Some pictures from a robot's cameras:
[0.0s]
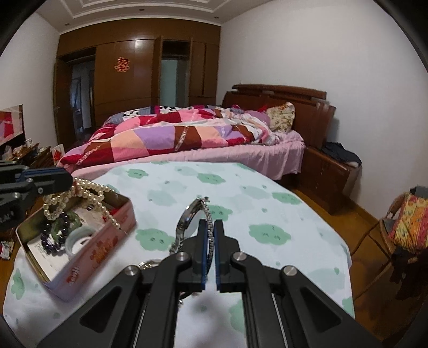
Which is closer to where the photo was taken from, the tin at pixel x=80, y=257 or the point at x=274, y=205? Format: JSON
{"answer": "tin at pixel x=80, y=257"}
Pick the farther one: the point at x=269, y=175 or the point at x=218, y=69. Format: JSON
{"answer": "point at x=218, y=69"}
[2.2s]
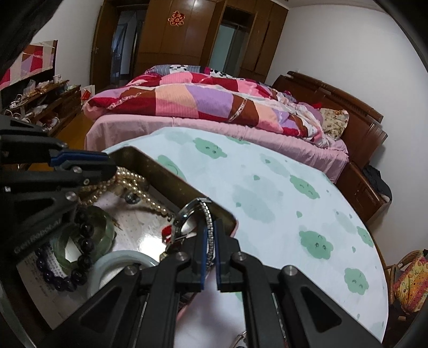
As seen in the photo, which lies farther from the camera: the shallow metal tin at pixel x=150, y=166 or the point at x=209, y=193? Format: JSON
{"answer": "point at x=209, y=193"}
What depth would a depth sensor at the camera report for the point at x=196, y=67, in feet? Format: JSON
{"answer_ft": 5.3}
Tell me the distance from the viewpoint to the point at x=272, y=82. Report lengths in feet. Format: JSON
{"answer_ft": 8.8}
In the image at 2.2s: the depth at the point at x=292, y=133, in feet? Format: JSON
{"answer_ft": 3.2}
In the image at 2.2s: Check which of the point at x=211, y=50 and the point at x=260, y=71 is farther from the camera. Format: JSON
{"answer": "point at x=260, y=71"}
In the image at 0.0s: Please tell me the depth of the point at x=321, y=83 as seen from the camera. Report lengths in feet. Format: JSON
{"answer_ft": 4.1}
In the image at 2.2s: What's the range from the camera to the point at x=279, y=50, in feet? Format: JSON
{"answer_ft": 7.5}
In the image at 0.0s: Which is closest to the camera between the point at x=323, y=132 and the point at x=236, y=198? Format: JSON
{"answer": "point at x=236, y=198"}
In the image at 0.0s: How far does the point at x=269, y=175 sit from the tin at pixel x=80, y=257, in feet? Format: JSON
{"answer_ft": 4.4}
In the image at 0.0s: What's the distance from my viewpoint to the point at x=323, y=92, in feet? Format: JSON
{"answer_ft": 3.9}
